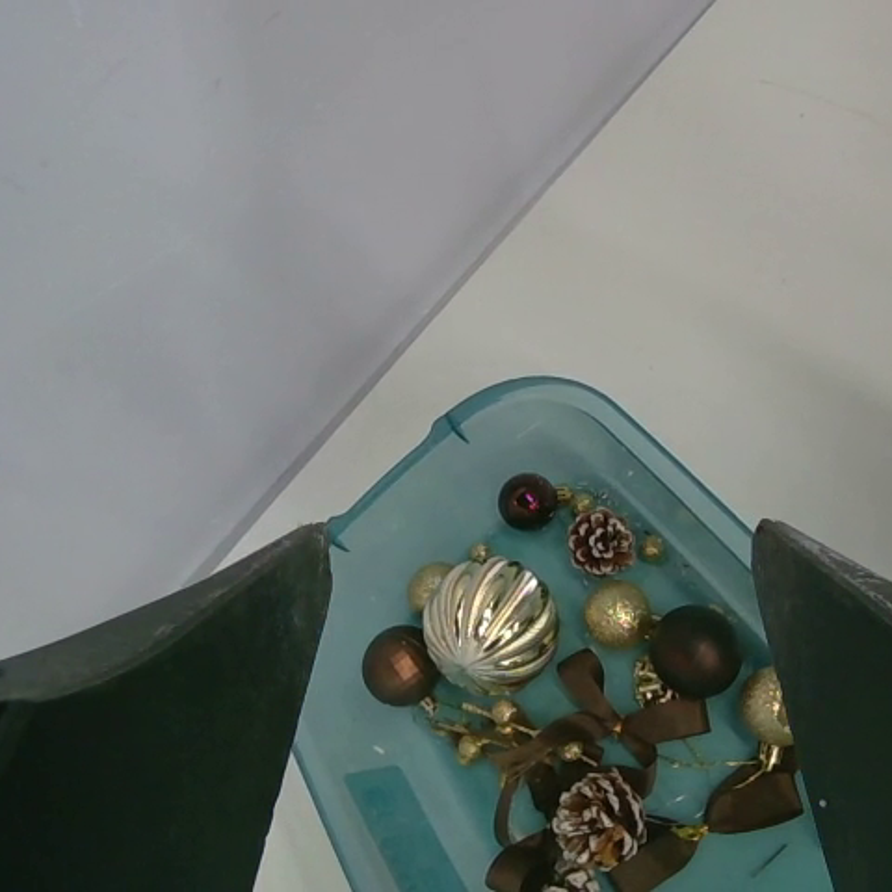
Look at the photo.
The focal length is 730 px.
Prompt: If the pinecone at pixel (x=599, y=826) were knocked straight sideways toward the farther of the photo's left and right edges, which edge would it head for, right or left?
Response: Left.

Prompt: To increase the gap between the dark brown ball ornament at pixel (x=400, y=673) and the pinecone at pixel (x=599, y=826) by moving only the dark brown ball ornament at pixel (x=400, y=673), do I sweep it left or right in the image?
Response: Left.

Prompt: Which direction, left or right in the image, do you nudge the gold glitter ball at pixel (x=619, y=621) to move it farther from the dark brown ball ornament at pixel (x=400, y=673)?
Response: Right.

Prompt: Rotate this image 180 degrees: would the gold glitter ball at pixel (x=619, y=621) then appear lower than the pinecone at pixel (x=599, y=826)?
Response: Yes.

